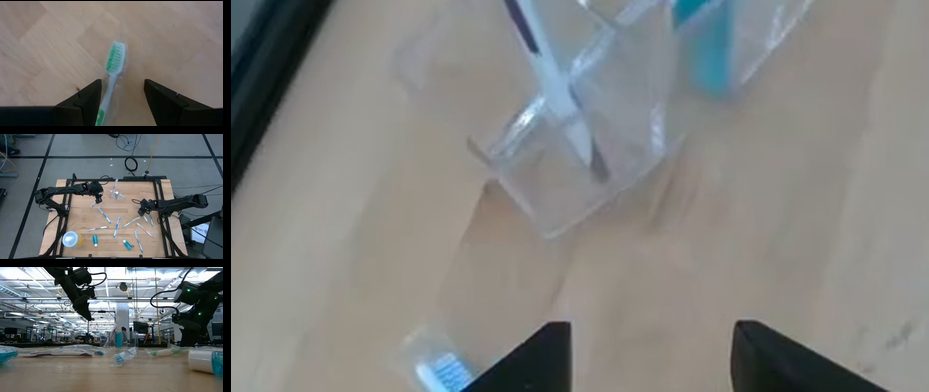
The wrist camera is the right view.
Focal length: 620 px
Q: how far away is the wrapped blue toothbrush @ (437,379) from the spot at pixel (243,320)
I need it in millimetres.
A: Best guess: 95 millimetres.
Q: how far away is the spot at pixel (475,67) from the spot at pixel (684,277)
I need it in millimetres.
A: Best guess: 132 millimetres.
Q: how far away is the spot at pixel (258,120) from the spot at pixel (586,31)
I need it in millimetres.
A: Best guess: 154 millimetres.
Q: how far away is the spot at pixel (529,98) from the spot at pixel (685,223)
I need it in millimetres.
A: Best guess: 89 millimetres.
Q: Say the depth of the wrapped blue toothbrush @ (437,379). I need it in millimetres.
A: I'd estimate 225 millimetres.
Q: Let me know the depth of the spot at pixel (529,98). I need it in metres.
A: I'd estimate 0.273 metres.
